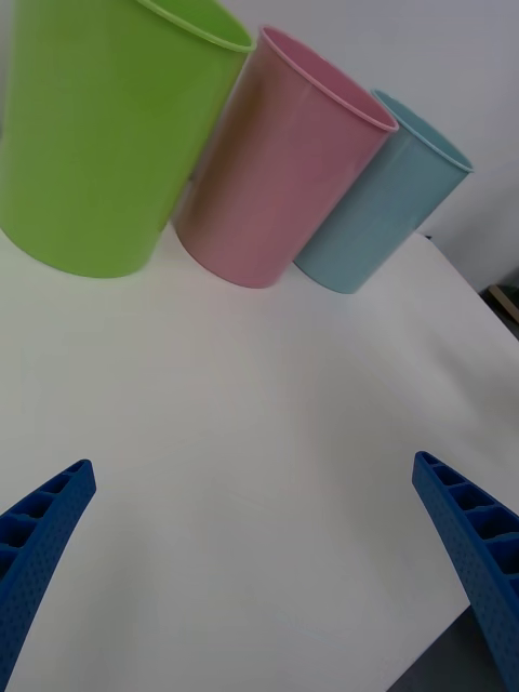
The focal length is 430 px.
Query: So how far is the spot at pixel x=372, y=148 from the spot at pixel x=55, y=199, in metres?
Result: 0.289 metres
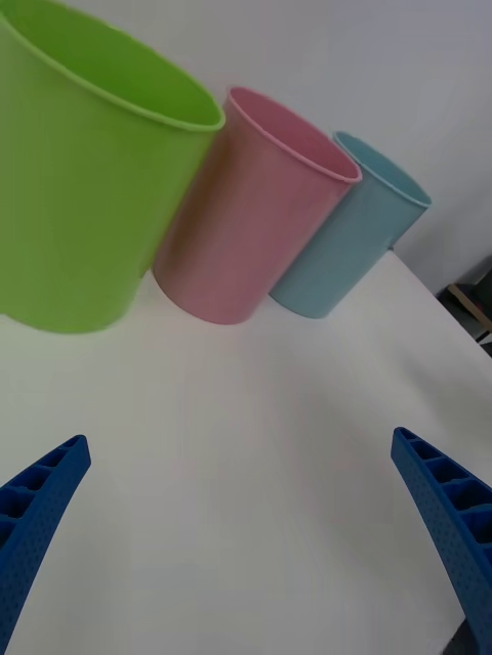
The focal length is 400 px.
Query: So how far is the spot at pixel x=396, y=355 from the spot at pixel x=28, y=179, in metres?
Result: 0.589 metres
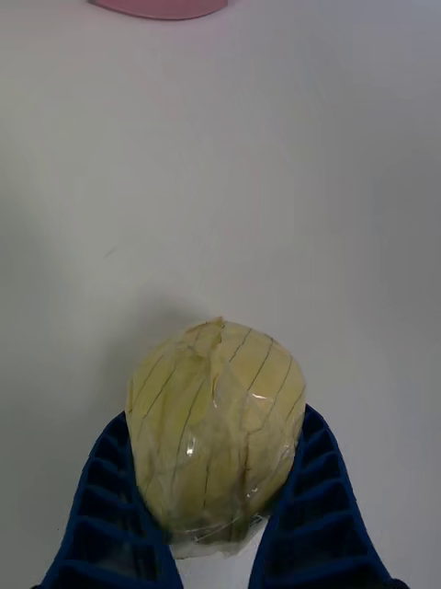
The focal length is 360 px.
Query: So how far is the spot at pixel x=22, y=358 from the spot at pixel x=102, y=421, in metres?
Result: 0.038 metres
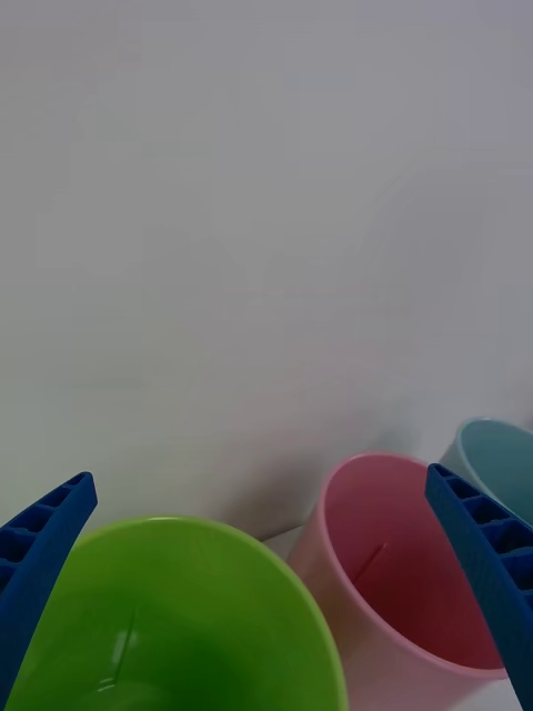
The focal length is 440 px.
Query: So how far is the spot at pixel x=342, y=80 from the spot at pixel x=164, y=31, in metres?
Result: 0.116 metres
